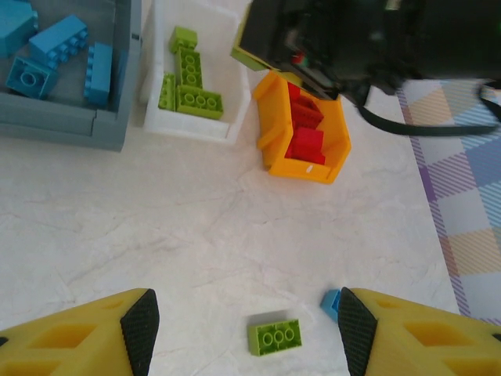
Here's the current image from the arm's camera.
What about the loose green lego @ 274,337, within 160 mm of the jaw tips? Return a boolean.
false
What about the blue lego @ 330,302, within 200 mm of the jaw tips? Return a boolean.
false
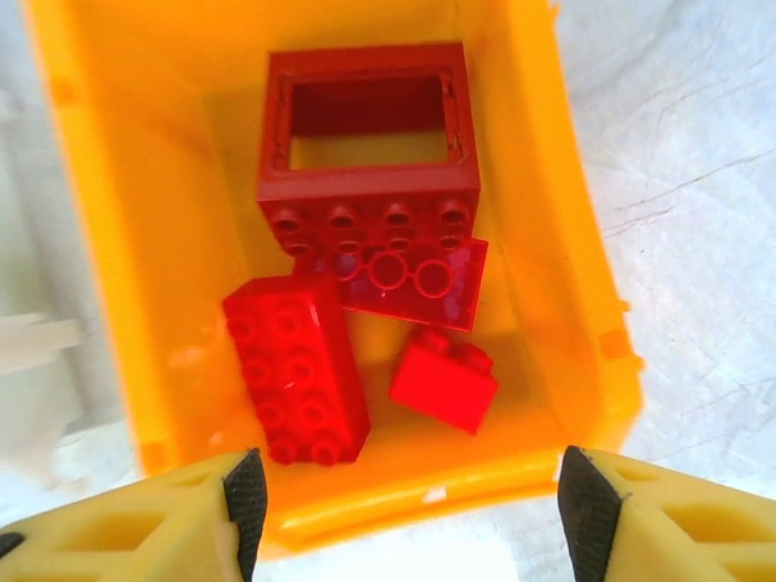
What about the orange bin @ 563,234, within 100 mm of the jaw tips? Return a boolean.
true
What about the long red brick @ 297,370, within 45 mm of the jaw tips? Return a boolean.
false
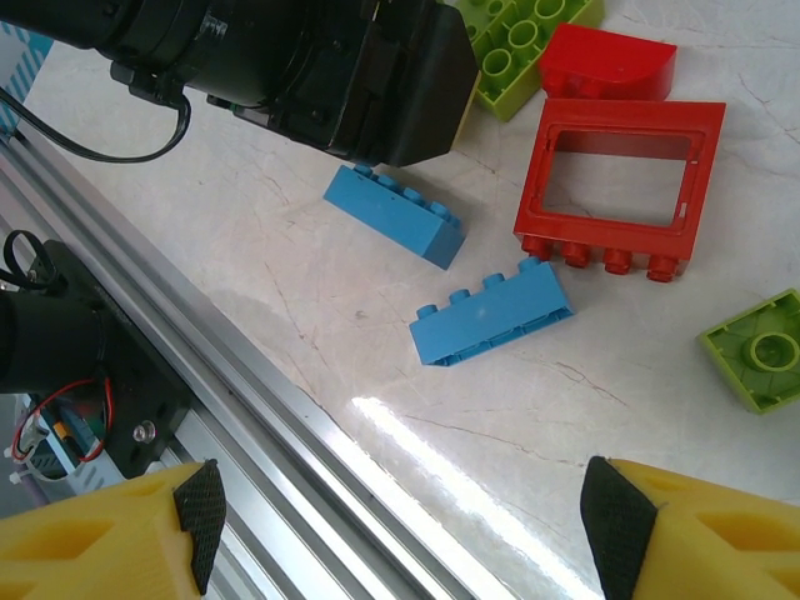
What about the small green brick @ 756,350, within 200 mm of the jaw tips? Return a boolean.
true
What about the red arched brick @ 609,65, within 130 mm of the jaw tips? Return a boolean.
false
